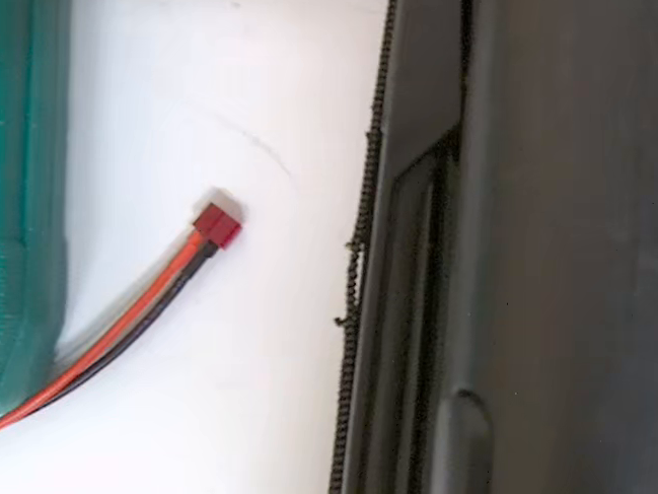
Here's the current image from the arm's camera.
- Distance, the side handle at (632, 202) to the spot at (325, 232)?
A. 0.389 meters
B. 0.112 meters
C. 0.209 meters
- C.
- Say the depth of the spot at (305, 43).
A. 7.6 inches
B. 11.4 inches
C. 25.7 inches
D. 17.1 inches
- B.
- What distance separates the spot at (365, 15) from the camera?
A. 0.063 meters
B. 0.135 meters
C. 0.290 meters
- C.
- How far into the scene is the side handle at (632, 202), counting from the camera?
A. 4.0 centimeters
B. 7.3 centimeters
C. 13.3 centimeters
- B.
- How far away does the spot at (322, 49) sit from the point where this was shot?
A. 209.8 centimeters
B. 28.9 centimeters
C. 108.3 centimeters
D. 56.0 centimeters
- B.
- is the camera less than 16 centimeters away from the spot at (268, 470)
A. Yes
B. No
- B.
